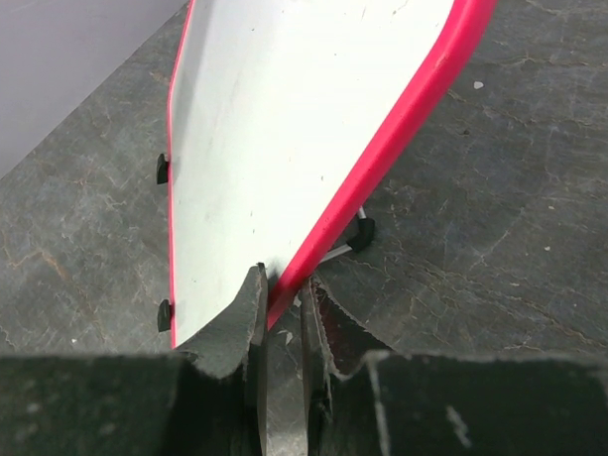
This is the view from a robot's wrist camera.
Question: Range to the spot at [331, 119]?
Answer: The spot at [331, 119] sits about 4.8 in away.

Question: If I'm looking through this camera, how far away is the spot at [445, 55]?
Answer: It's about 3.3 in away.

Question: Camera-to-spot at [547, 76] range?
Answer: Maybe 11.4 in.

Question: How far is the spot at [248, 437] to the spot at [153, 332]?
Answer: It's about 11.7 in.

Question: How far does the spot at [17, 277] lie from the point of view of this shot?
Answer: The spot at [17, 277] sits about 18.6 in away.

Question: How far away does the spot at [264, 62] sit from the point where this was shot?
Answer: Roughly 7.2 in from the viewpoint.

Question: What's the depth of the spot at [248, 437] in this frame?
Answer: Around 2.8 in.

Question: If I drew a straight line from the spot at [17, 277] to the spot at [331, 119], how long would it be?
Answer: Looks like 19.3 in.

